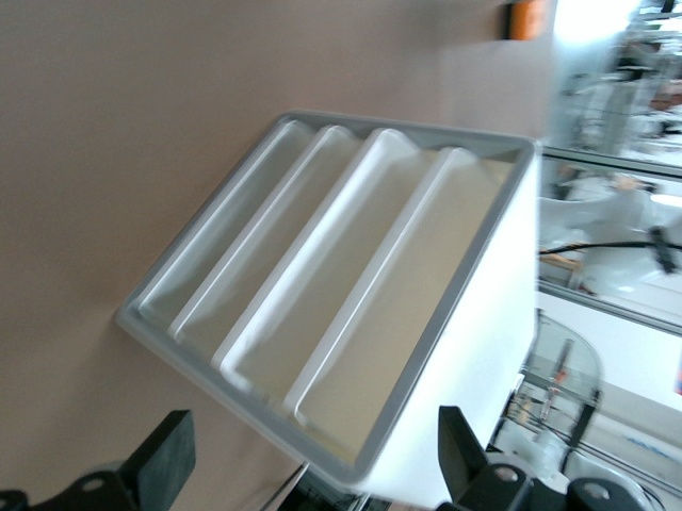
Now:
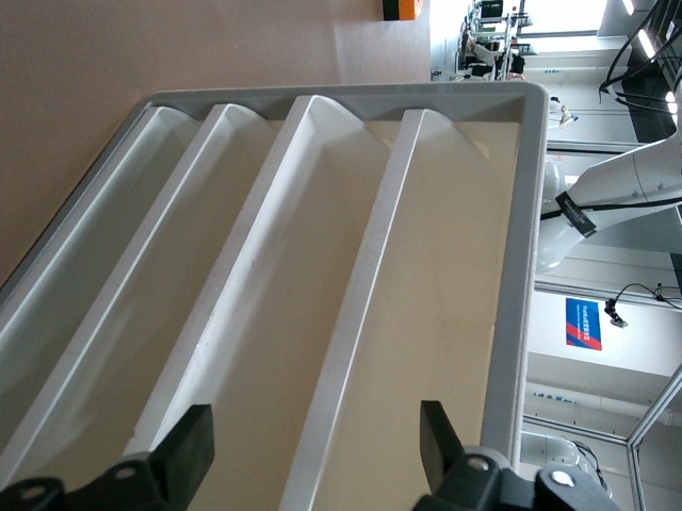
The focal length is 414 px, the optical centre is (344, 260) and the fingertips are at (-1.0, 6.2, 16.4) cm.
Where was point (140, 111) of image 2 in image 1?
[275, 124]
